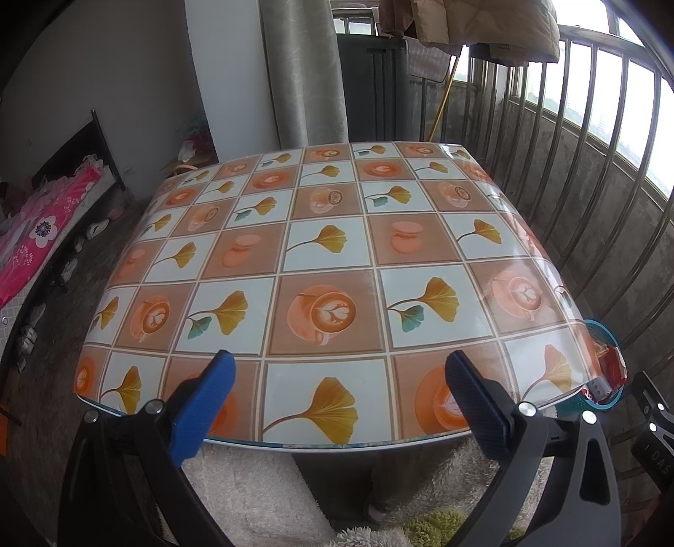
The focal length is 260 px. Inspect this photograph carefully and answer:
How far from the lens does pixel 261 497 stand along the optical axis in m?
0.160

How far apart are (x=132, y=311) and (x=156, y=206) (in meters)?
0.283

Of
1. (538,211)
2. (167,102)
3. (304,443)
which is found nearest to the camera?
(304,443)

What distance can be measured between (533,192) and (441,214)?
1.016 metres

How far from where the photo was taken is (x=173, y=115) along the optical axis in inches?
44.37

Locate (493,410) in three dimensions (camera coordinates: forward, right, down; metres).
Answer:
(0.063, 0.049, 0.040)

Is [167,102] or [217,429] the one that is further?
[167,102]

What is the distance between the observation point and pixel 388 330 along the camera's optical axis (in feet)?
0.671

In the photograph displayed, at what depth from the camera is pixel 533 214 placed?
0.909 metres

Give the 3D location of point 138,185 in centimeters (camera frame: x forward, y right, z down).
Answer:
(145.7, -153.4, -75.1)

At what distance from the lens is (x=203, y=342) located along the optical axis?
20.7 centimetres

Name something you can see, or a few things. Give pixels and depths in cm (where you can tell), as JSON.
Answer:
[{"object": "tabletop", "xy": [329, 252], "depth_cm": 27.5}, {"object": "blue basket", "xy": [607, 336]}]

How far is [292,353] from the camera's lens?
0.646ft

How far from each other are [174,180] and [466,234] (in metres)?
0.627

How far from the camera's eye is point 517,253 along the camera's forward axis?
249 millimetres

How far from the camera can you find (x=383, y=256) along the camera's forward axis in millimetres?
264

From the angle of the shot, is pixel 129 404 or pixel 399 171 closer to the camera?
pixel 129 404
